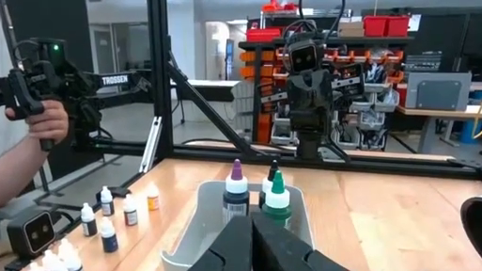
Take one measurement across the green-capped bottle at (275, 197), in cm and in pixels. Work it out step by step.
Real size ≈ 2.8 cm
Endpoints: (265, 196), (290, 200)
Size in pixels = sqrt((290 - 265)^2 + (200 - 196)^2) = 25 px
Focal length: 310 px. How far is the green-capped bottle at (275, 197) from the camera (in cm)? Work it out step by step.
Depth = focal length * real size / size in pixels = 310 * 2.8 / 25 = 34.7 cm
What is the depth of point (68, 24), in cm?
266.6
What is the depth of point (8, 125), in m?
2.23
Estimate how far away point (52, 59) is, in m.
0.70
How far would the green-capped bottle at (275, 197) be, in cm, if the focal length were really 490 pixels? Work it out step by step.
Depth = focal length * real size / size in pixels = 490 * 2.8 / 25 = 54.9 cm
